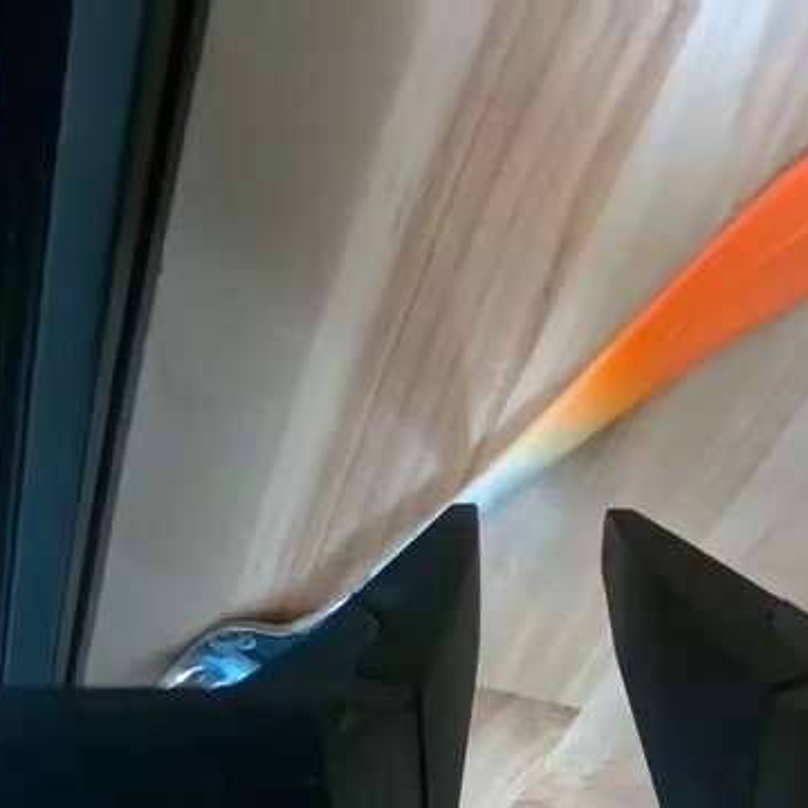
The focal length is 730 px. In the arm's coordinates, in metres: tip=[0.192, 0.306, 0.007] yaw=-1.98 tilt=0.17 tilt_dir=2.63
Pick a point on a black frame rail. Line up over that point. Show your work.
Black frame rail: at (25, 337)
Going straight down, the gripper lands at: (540, 492)
Error right in the picture ~ -0.061 m
Error up in the picture ~ 0.038 m
Picture right, in the arm's axes = (cos(yaw), sin(yaw)) = (cos(-1.98), sin(-1.98)) = (-0.398, -0.917)
Picture up, in the arm's axes = (-sin(yaw), cos(yaw)) = (0.917, -0.398)
Move = error right * picture right + error up * picture up = -0.061 * (-0.398, -0.917) + 0.038 * (0.917, -0.398) = (0.059, 0.041) m
Target = tip + move = (0.192, 0.306) + (0.059, 0.041) = (0.251, 0.347) m
Distance to move = sqrt(0.059**2 + 0.041**2) = 0.072 m
Lined up before moving (within 0.02 m)? 0.072 >= 0.02, so no
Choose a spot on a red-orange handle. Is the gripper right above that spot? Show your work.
Red-orange handle: at (741, 259)
Going straight down, the gripper lands at: (540, 492)
Error right in the picture ~ 0.025 m
Error up in the picture ~ 0.039 m
Picture right, in the arm's axes = (cos(yaw), sin(yaw)) = (cos(-1.98), sin(-1.98)) = (-0.398, -0.917)
Picture up, in the arm's axes = (-sin(yaw), cos(yaw)) = (0.917, -0.398)
Move = error right * picture right + error up * picture up = 0.025 * (-0.398, -0.917) + 0.039 * (0.917, -0.398) = (0.026, -0.038) m
Target = tip + move = (0.192, 0.306) + (0.026, -0.038) = (0.218, 0.268) m
Distance to move = sqrt(0.026**2 + (-0.038)**2) = 0.046 m
Lined up (within 0.02 m)? 0.046 >= 0.02, so no
